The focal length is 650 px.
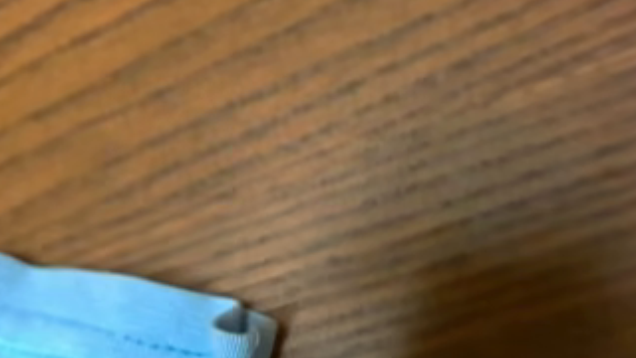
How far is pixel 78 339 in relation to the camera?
106 mm

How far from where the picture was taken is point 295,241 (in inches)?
4.27

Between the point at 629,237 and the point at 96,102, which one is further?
the point at 96,102

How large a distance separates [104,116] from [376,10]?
0.178ft

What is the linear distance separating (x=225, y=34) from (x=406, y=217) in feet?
0.155

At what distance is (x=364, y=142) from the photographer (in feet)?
0.362

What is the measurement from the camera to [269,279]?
0.354ft

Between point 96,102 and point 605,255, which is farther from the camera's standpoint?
point 96,102

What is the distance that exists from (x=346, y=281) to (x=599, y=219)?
3.8cm

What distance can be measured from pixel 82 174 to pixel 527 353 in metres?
0.082

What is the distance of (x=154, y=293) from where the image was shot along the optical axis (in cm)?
10.7

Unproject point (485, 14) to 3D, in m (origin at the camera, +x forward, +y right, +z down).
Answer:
(0.112, 0.027, -0.027)

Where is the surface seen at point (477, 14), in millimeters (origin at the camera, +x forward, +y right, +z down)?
(112, 26, -27)

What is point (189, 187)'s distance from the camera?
4.48 inches

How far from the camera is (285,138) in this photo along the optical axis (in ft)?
0.370

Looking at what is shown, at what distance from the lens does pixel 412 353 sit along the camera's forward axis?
0.102 m

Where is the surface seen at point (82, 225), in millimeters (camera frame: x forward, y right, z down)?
(116, -44, 9)

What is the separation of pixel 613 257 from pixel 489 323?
0.020 m

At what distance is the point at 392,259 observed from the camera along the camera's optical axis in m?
0.105
